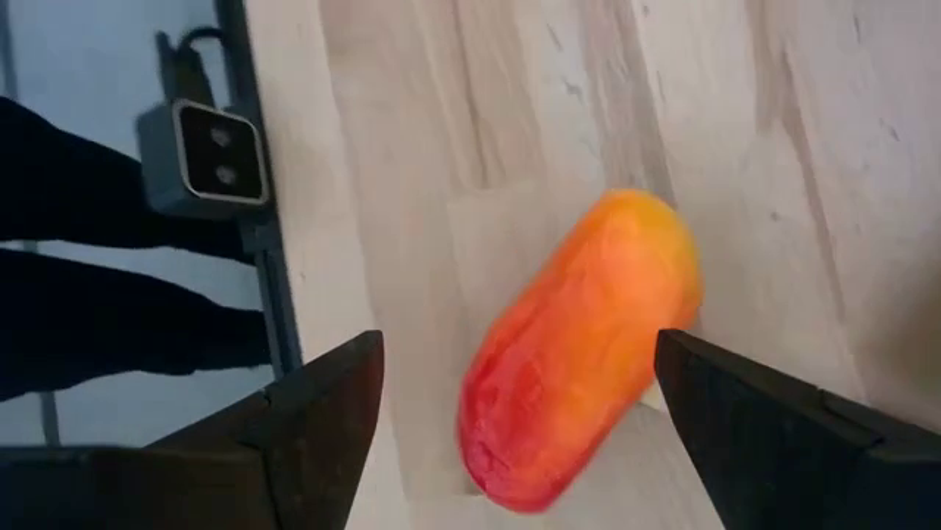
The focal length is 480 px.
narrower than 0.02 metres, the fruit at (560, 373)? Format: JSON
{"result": false}
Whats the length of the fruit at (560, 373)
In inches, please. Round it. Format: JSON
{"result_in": 4}
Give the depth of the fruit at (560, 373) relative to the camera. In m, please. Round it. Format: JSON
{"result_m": 0.15}
